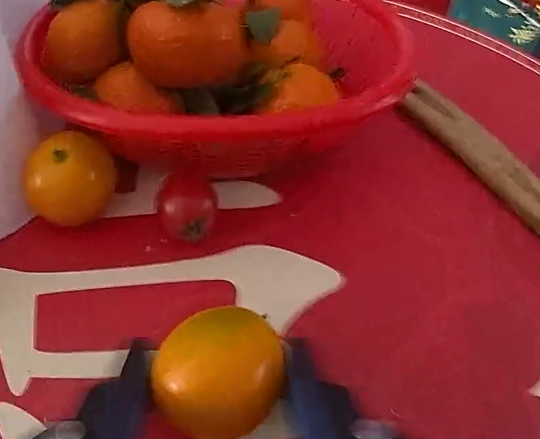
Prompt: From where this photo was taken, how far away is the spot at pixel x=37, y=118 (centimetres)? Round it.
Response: 13 centimetres

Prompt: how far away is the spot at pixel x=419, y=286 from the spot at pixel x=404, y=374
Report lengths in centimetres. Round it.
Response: 4 centimetres

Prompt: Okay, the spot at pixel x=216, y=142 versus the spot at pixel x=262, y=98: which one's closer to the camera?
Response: the spot at pixel x=216, y=142

